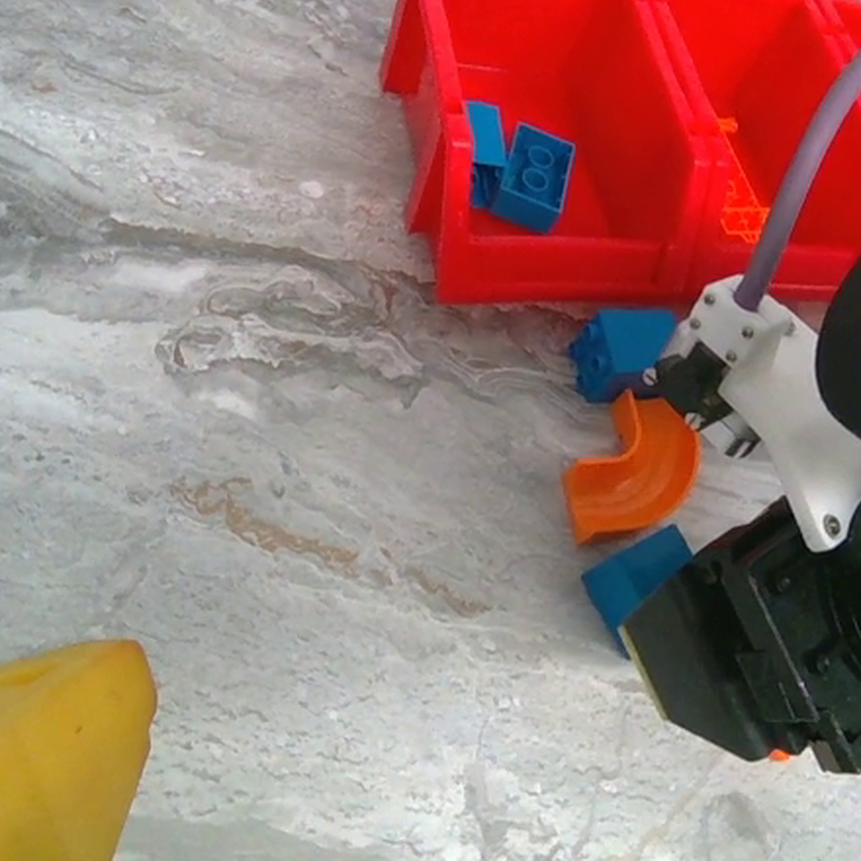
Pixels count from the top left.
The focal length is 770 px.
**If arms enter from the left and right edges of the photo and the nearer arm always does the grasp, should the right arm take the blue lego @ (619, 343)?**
yes

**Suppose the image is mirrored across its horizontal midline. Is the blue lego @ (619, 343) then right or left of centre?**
right

